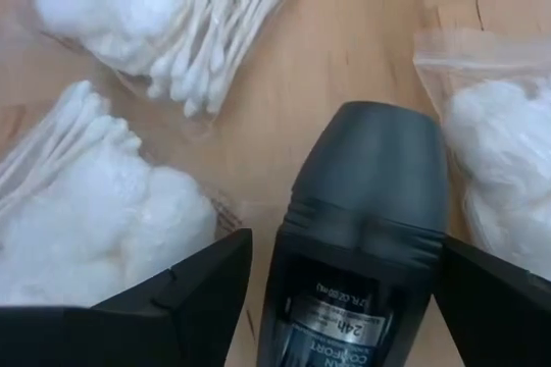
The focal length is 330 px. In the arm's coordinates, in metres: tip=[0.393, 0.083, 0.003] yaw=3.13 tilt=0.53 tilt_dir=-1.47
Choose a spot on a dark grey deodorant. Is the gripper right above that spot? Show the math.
Dark grey deodorant: at (359, 213)
Spot straight below the gripper: (345, 241)
Error right in the picture ≈ 0.003 m
Error up in the picture ≈ 0.007 m
Picture right, in the arm's axes = (cos(yaw), sin(yaw)) = (cos(3.13), sin(3.13)) = (-1.000, 0.012)
Picture up, in the arm's axes = (-sin(yaw), cos(yaw)) = (-0.012, -1.000)
Move = error right * picture right + error up * picture up = 0.003 * (-1.000, 0.012) + 0.007 * (-0.012, -1.000) = (-0.003, -0.007) m
Target = tip + move = (0.393, 0.083) + (-0.003, -0.007) = (0.390, 0.076) m
Distance to move = sqrt((-0.003)^2 + (-0.007)^2) = 0.008 m
Lined up (within 0.02 m)? 0.008 < 0.02, so yes
